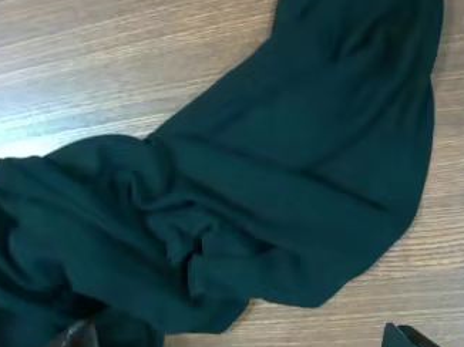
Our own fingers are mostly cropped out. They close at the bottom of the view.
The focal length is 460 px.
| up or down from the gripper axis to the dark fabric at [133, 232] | down |
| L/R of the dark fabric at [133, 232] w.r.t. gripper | left |
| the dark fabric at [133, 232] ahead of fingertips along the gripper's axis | 23 centimeters |
